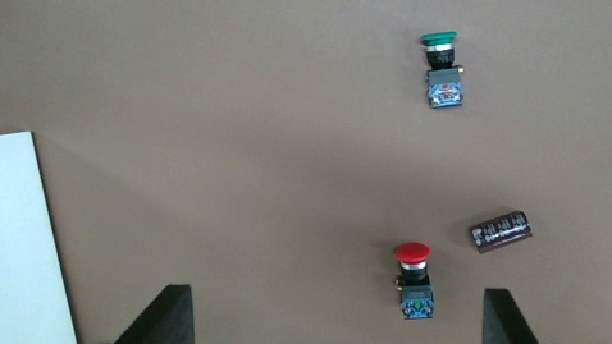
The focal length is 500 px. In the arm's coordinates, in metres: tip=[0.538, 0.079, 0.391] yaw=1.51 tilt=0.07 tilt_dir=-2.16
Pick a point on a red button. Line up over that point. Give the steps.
Red button: pixel (412, 278)
Where the gripper would land: (384, 145)
Gap right in the picture ≈ 0.031 m
Gap up in the picture ≈ -0.144 m
Picture right, in the arm's axes = (cos(yaw), sin(yaw)) = (cos(1.51), sin(1.51)) = (0.061, 0.998)
Picture up, in the arm's axes = (-sin(yaw), cos(yaw)) = (-0.998, 0.061)
Move = gap right * picture right + gap up * picture up = 0.031 * (0.061, 0.998) + (-0.144) * (-0.998, 0.061) = (0.146, 0.022) m
New position = tip + move = (0.538, 0.079) + (0.146, 0.022) = (0.684, 0.101) m
Length of the move = sqrt(0.146^2 + 0.022^2) = 0.148 m
Lined up before moving (within 0.02 m)? 0.148 >= 0.02, so no
